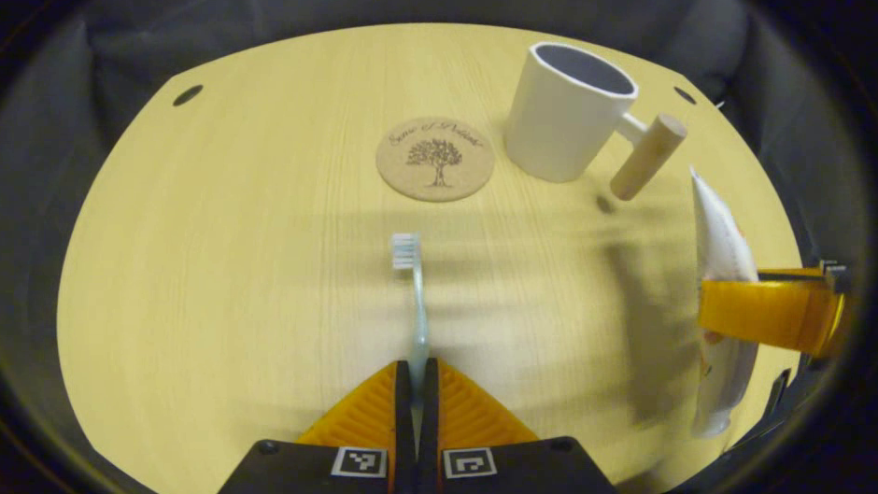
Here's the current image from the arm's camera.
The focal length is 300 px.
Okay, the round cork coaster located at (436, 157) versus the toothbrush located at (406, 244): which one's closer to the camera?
The toothbrush

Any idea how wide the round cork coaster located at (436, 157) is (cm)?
8.8 centimetres

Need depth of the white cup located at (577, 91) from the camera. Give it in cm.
13.2 centimetres

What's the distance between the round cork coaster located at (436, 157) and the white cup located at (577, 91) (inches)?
4.5 inches

